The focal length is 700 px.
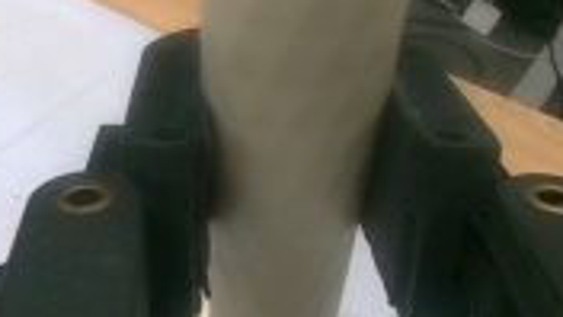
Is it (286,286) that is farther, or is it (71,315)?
(286,286)

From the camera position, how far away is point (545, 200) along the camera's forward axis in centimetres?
7.8

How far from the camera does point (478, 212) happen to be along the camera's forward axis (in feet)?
0.27

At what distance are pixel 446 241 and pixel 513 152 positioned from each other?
31.1 centimetres

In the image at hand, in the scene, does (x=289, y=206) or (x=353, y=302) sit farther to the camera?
(x=353, y=302)

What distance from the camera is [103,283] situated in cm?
6.2

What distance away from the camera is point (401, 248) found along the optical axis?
0.09 metres

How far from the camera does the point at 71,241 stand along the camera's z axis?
66 mm

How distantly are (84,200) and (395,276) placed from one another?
0.04 meters

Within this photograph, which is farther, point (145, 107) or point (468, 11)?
point (468, 11)

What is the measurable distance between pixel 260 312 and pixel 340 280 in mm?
14

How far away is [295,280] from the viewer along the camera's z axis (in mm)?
103

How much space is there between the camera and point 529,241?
2.76 inches

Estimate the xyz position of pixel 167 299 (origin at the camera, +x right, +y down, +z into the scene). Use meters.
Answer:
(-0.014, 0.017, 0.085)

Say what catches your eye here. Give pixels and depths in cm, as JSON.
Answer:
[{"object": "brush handle", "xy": [311, 88], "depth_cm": 8.0}]

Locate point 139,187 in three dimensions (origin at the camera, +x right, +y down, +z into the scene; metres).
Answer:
(-0.016, 0.003, 0.079)

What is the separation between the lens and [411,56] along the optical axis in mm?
99

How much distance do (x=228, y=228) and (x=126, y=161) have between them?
0.03m
